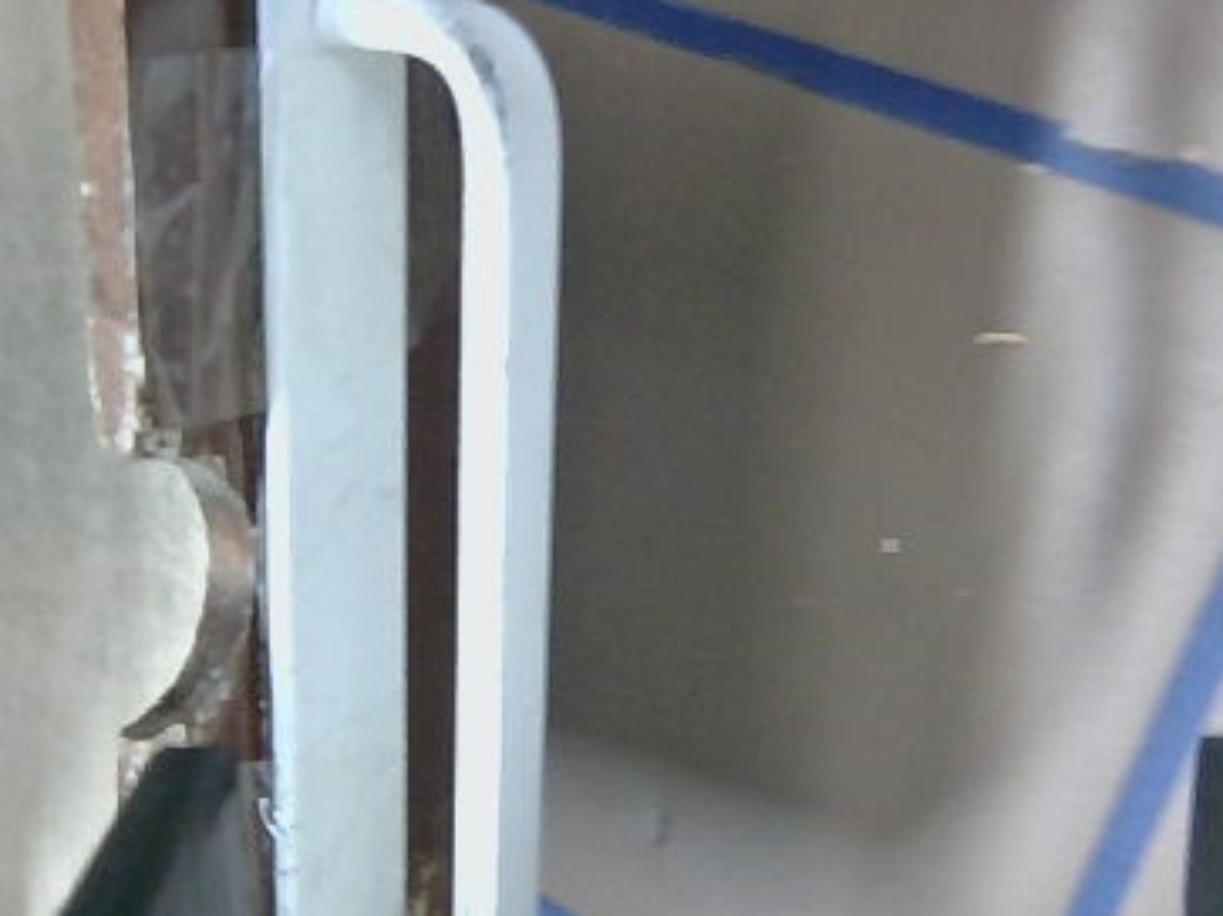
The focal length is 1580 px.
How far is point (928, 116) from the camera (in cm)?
31.9
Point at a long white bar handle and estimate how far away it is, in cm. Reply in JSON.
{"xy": [341, 15], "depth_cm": 18.9}
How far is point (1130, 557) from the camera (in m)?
0.315
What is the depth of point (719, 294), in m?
0.356
